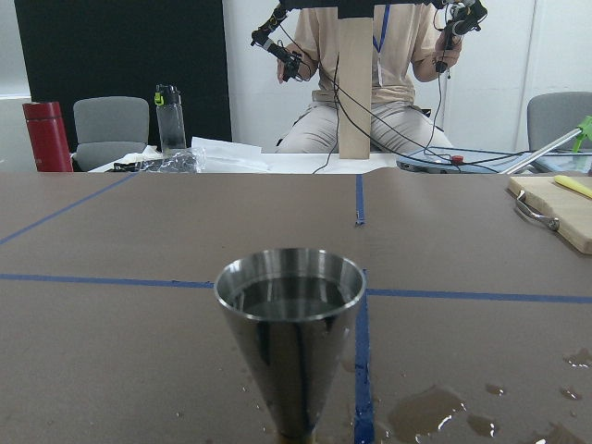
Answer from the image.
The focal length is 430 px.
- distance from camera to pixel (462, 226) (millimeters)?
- Pixel (462, 226) sits about 492 mm away.
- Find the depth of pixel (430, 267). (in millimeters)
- Somewhere near 398 mm.
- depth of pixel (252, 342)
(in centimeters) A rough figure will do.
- Somewhere near 12 cm.
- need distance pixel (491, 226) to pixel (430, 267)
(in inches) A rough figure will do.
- Best guess: 5 in.
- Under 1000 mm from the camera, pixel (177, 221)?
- Yep.
